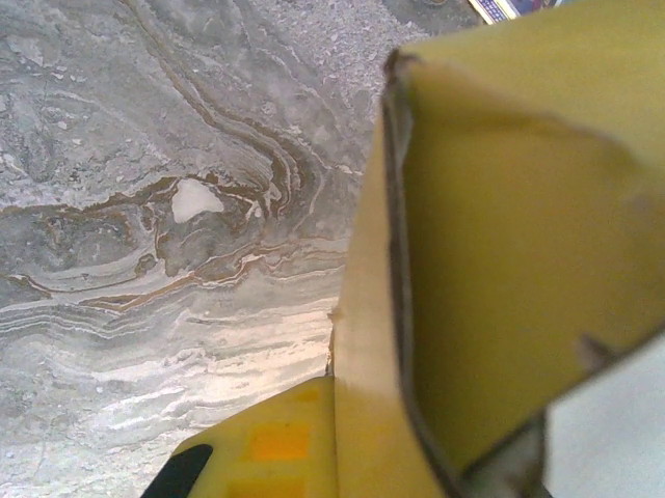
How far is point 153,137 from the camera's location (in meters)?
0.16

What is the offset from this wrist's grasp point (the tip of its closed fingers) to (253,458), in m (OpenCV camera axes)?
(-0.014, -0.003, -0.031)

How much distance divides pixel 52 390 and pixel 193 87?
136 mm

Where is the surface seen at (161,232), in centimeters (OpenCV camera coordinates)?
(-7.5, -0.7, 17.3)

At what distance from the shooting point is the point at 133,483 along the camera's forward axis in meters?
0.19

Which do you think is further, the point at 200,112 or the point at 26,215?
the point at 200,112

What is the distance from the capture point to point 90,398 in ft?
0.56

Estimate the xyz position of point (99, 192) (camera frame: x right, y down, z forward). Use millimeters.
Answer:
(-93, -22, 158)

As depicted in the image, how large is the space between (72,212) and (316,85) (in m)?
0.12

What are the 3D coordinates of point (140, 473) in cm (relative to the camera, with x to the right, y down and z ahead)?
(-9.1, 10.4, 18.7)

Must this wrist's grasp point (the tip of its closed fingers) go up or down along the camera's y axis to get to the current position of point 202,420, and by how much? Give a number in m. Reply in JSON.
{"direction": "down", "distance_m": 0.048}

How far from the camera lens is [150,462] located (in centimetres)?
18.8

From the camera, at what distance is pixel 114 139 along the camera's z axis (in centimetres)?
15.8

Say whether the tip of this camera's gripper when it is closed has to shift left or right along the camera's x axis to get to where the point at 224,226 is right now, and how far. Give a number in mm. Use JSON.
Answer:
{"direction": "left", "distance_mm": 52}

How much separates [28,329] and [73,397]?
0.03 m

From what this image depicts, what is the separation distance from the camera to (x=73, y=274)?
0.522 ft

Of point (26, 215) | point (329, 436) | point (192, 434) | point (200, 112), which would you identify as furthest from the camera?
point (192, 434)

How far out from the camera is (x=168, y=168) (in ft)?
0.56

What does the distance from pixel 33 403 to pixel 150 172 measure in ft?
0.34

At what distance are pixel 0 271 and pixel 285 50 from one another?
145 millimetres

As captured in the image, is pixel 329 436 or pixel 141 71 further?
pixel 141 71

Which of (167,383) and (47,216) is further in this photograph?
(167,383)

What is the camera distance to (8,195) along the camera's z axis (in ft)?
0.47

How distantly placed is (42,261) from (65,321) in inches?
0.99

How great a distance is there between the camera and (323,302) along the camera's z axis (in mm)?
219

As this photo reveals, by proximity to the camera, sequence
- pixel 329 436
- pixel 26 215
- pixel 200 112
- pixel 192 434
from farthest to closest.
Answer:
pixel 192 434, pixel 200 112, pixel 26 215, pixel 329 436

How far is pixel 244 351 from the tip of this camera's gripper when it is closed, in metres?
0.12
